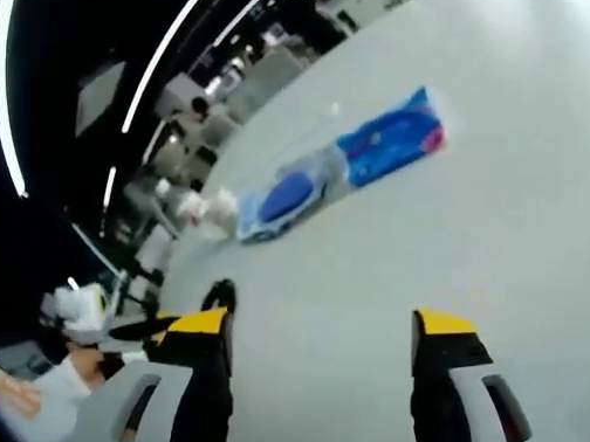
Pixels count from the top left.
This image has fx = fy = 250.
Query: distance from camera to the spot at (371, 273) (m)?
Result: Somewhere near 0.208 m.
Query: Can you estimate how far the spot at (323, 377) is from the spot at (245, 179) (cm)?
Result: It's about 52.3 cm.
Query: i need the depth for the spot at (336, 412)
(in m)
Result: Estimated at 0.155 m.
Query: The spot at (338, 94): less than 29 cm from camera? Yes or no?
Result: no
